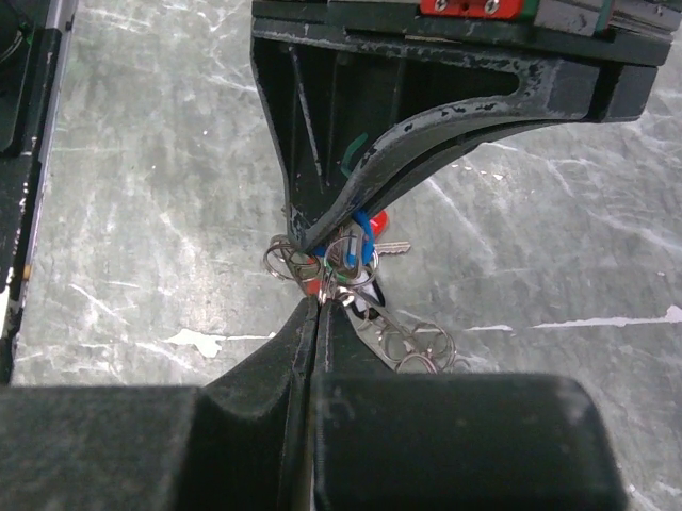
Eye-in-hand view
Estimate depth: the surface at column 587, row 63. Roughly 8.4 centimeters from the viewpoint.
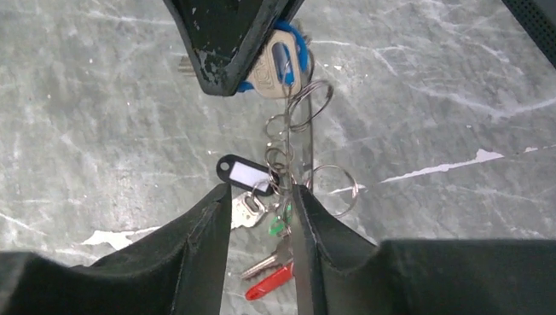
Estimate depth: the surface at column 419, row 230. Roughly 27.7 centimeters from the viewpoint.
